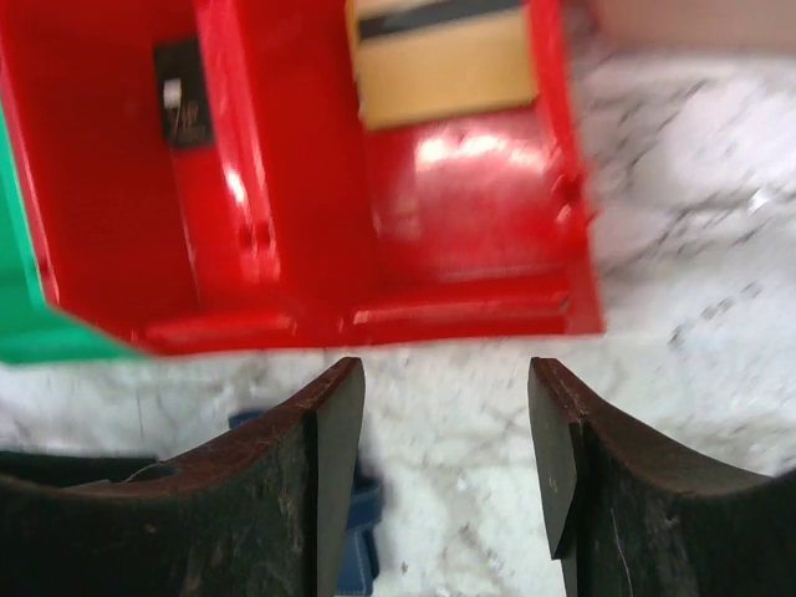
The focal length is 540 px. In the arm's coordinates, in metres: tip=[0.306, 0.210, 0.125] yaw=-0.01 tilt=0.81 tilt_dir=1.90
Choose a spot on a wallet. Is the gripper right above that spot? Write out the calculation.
Wallet: pixel (363, 516)
Going straight down, the gripper lands at: (510, 327)
Error right in the picture ~ -0.086 m
Error up in the picture ~ -0.110 m
Picture right, in the arm's axes = (cos(yaw), sin(yaw)) = (cos(-0.01), sin(-0.01)) = (1.000, -0.010)
Picture up, in the arm's axes = (-sin(yaw), cos(yaw)) = (0.010, 1.000)
Move = error right * picture right + error up * picture up = -0.086 * (1.000, -0.010) + (-0.110) * (0.010, 1.000) = (-0.087, -0.109) m
New position = tip + move = (0.306, 0.210) + (-0.087, -0.109) = (0.219, 0.101) m
Length of the move = sqrt((-0.087)**2 + (-0.109)**2) = 0.139 m
Lined up (within 0.02 m)? 0.139 >= 0.02, so no
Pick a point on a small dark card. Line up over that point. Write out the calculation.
Small dark card: pixel (183, 93)
Going straight down, the gripper lands at: (510, 327)
Error right in the picture ~ -0.187 m
Error up in the picture ~ 0.113 m
Picture right, in the arm's axes = (cos(yaw), sin(yaw)) = (cos(-0.01), sin(-0.01)) = (1.000, -0.010)
Picture up, in the arm's axes = (-sin(yaw), cos(yaw)) = (0.010, 1.000)
Move = error right * picture right + error up * picture up = -0.187 * (1.000, -0.010) + 0.113 * (0.010, 1.000) = (-0.186, 0.115) m
New position = tip + move = (0.306, 0.210) + (-0.186, 0.115) = (0.120, 0.325) m
Length of the move = sqrt((-0.186)**2 + 0.115**2) = 0.219 m
Already lined up (within 0.02 m)? 0.219 >= 0.02, so no
